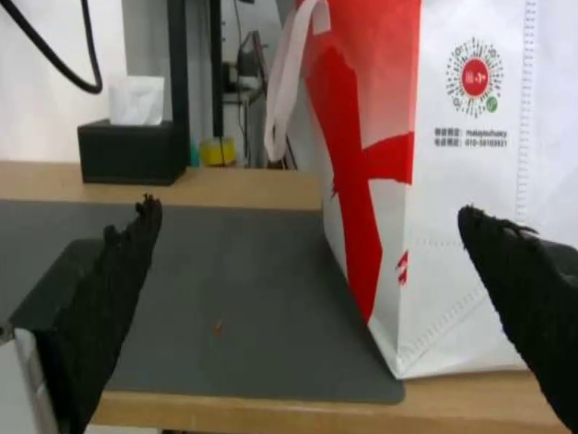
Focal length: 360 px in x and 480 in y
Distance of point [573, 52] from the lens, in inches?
It's about 11.2 in away.

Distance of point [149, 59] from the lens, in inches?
Approximately 39.3 in.

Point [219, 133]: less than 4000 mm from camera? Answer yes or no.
Yes

